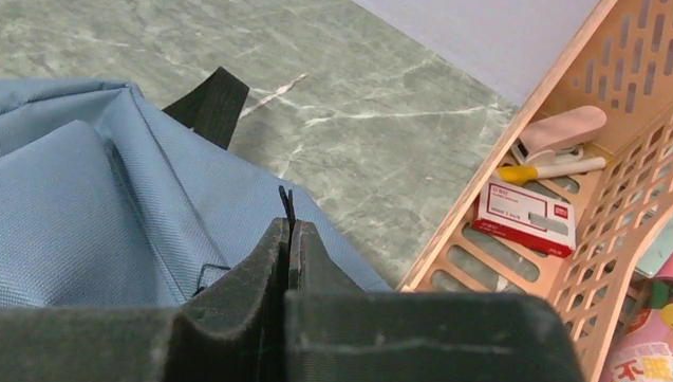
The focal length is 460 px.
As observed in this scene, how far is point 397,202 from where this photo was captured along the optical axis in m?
0.333

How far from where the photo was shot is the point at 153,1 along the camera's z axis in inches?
16.10

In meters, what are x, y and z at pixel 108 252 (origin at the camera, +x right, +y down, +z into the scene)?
(-0.091, 0.024, 0.179)

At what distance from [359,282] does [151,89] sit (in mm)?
257

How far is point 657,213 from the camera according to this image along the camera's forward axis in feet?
0.785

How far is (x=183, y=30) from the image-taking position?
394 millimetres

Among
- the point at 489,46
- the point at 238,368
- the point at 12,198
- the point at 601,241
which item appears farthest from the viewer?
the point at 489,46

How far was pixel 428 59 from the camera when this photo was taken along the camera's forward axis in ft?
1.416

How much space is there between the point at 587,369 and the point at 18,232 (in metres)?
0.236

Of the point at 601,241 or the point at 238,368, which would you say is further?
the point at 601,241

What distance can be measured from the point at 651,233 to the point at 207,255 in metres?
0.213

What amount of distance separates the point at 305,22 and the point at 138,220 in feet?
0.961

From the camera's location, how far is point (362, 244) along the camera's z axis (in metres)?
0.308

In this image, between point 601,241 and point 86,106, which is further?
point 601,241

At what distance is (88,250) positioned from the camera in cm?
17.2

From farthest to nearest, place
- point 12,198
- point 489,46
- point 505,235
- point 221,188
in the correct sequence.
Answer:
point 489,46 > point 505,235 > point 221,188 > point 12,198

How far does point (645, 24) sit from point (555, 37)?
0.072 m

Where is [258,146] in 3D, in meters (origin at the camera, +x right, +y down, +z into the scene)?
(-0.059, -0.033, 0.338)

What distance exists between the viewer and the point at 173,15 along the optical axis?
403 mm

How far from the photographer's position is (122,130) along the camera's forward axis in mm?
217

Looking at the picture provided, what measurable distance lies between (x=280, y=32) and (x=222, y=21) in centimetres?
5.4

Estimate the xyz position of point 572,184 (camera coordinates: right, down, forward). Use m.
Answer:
(0.186, -0.005, 0.371)

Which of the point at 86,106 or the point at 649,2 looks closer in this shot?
the point at 86,106
